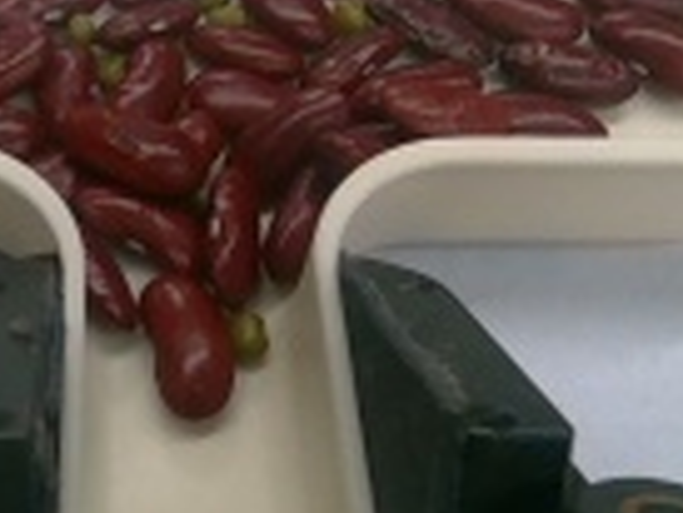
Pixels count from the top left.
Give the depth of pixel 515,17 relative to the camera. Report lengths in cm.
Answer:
About 13.3 centimeters
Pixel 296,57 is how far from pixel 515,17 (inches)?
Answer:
About 1.0 inches
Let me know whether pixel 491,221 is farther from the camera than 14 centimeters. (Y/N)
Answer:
N
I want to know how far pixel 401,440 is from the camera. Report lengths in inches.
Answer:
About 3.2 inches
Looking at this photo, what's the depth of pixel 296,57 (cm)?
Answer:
About 12.5 centimeters
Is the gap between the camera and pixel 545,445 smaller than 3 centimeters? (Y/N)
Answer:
N
